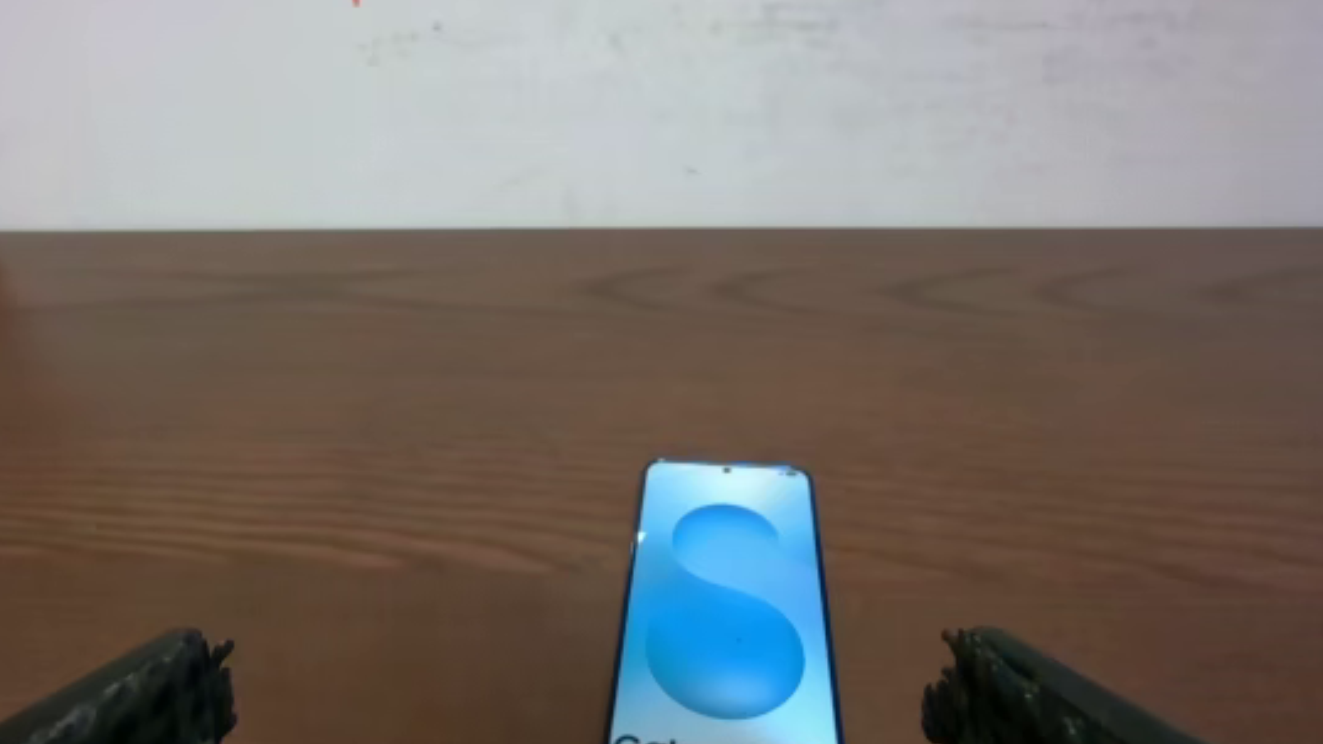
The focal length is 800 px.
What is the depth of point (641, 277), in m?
0.540
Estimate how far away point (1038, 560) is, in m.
0.320
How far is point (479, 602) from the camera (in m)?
0.312
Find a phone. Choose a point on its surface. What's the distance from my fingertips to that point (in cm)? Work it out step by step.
Where the fingertips would meet: pixel (567, 675), depth ≈ 9.5 cm
Phone: pixel (725, 715), depth ≈ 25.8 cm
Ahead = object depth - fingertip depth = 25.8 - 9.5 = 16.3 cm
Right of the fingertips ≈ 4.9 cm
Down from the fingertips ≈ 7.1 cm
Total distance = √(ahead² + right² + down²) = √(16.3² + 4.9² + 7.1²) = 18.4 cm
